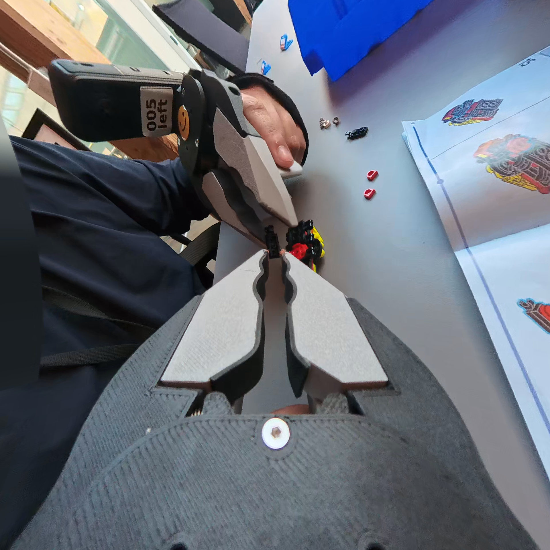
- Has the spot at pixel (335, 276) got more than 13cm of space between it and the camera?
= yes
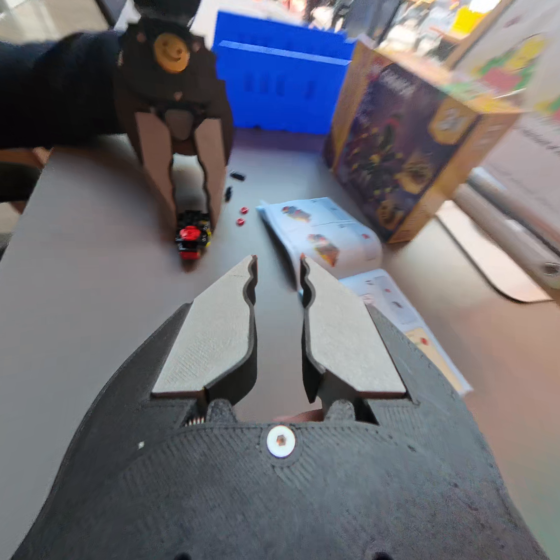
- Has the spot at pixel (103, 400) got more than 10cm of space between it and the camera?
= no
